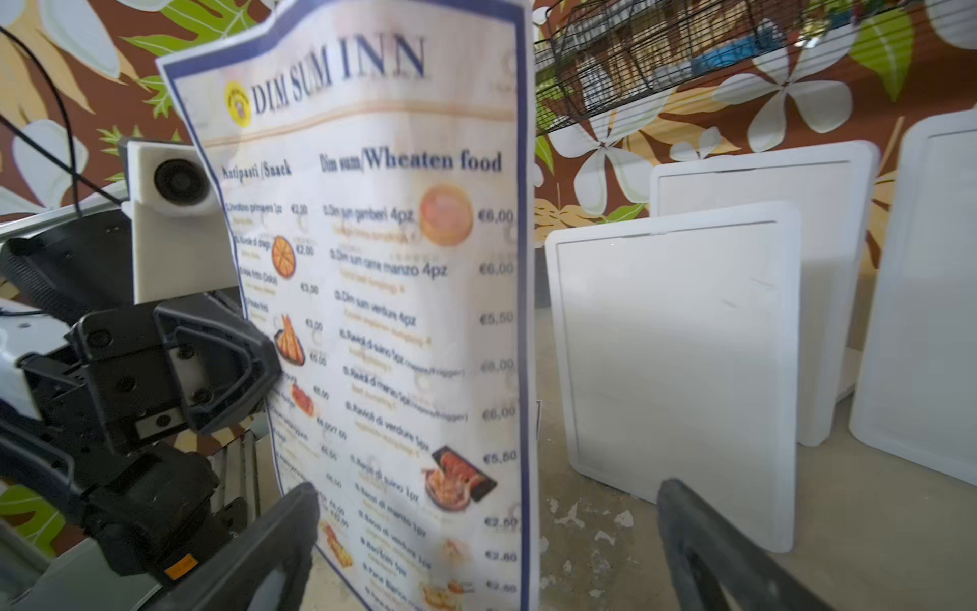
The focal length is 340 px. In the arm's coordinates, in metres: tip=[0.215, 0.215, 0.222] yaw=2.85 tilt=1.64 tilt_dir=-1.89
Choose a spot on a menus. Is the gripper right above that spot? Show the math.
Menus: at (357, 115)
Where the gripper would land: (488, 500)
Error right in the image ≈ 0.003 m
Error up in the image ≈ 0.012 m
Image right, in the arm's axes = (cos(yaw), sin(yaw)) = (cos(2.85), sin(2.85)) = (-0.958, 0.287)
Image up, in the arm's axes = (-sin(yaw), cos(yaw)) = (-0.287, -0.958)
Move = error right · image right + error up · image up = 0.003 · (-0.958, 0.287) + 0.012 · (-0.287, -0.958) = (-0.006, -0.011) m
New position = tip + move = (0.215, 0.215) + (-0.006, -0.011) = (0.209, 0.204) m
Length of the move = √((-0.006)² + (-0.011)²) = 0.013 m
Lined up (within 0.02 m)? 0.013 < 0.02, so yes
